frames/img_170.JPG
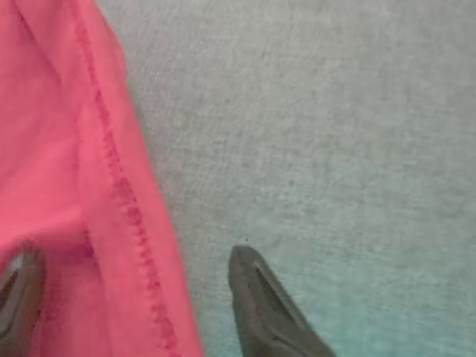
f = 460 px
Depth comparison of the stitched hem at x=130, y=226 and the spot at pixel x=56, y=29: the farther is the spot at pixel x=56, y=29.
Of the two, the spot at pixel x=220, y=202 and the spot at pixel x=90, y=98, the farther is the spot at pixel x=220, y=202.
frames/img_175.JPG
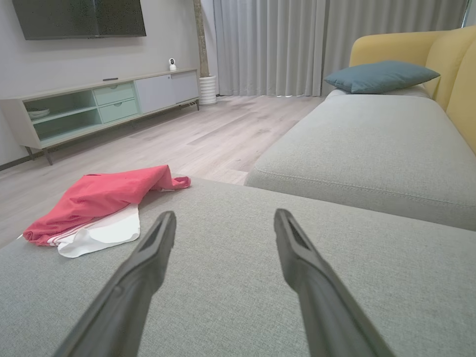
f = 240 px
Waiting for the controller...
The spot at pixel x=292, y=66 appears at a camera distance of 3573 mm.
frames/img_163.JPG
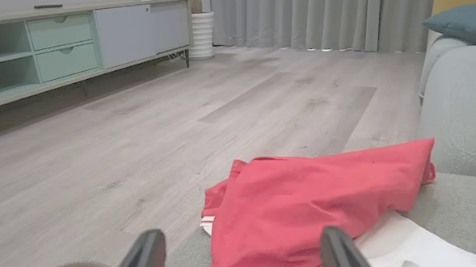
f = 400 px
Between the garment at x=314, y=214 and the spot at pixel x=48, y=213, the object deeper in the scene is the spot at pixel x=48, y=213.
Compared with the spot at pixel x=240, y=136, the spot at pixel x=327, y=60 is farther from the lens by 1598 mm.
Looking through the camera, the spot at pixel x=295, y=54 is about 3690 mm away.
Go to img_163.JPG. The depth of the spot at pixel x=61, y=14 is 2105 mm.
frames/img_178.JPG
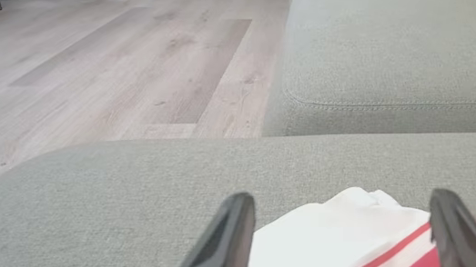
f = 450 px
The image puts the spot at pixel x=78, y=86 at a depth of 1674 mm.
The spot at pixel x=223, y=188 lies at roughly 347 mm from the camera.
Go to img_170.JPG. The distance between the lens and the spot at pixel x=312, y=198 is 137 mm.
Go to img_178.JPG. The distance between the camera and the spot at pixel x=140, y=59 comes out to 1893 mm.
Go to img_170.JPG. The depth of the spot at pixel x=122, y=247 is 93 mm.
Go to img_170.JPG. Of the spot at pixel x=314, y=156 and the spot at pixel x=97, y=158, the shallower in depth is the spot at pixel x=97, y=158.
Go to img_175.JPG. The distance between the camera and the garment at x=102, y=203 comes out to 411 mm.
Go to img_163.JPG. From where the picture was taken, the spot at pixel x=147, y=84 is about 2705 mm away.
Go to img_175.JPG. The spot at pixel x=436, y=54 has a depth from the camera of 1754 mm.
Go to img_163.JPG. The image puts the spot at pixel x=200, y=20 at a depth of 3461 mm.
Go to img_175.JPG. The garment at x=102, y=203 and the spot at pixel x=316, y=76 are 3607 mm apart.
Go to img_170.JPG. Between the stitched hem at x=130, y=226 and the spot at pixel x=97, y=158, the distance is 19 mm.
